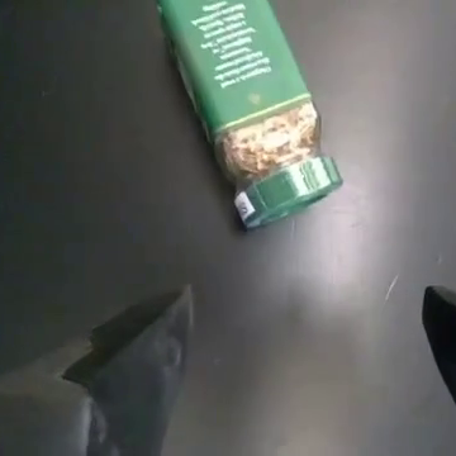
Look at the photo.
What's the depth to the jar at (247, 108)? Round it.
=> 0.16 meters
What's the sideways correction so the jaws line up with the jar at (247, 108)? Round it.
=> left 0.02 meters
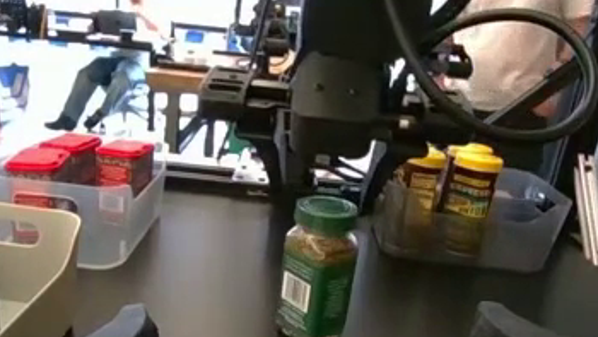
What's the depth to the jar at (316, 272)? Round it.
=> 0.40 meters
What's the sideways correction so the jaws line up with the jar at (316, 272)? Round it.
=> right 0.03 meters
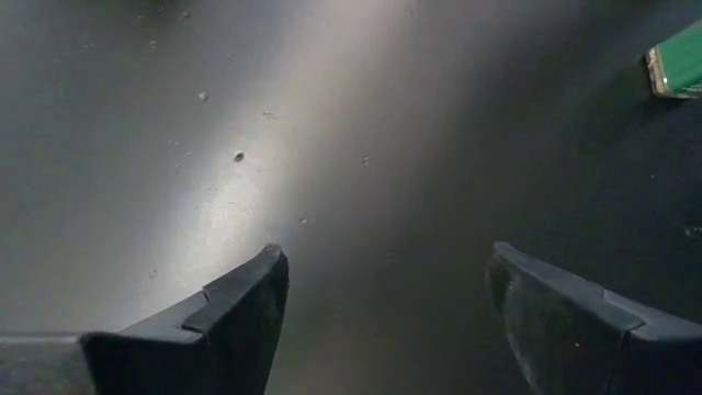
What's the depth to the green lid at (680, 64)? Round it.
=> 0.27 meters
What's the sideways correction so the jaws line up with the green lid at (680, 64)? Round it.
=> right 0.24 meters
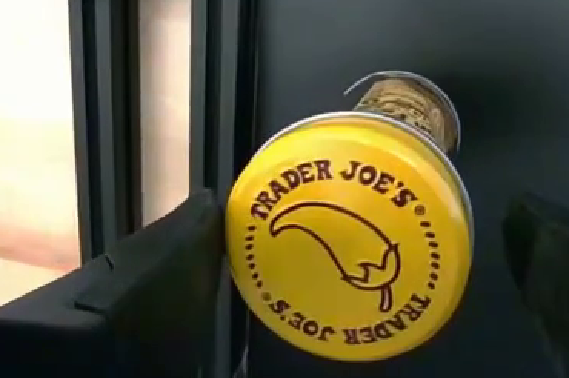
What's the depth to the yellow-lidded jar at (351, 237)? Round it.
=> 0.09 meters
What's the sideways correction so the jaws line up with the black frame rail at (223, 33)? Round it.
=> left 0.05 meters
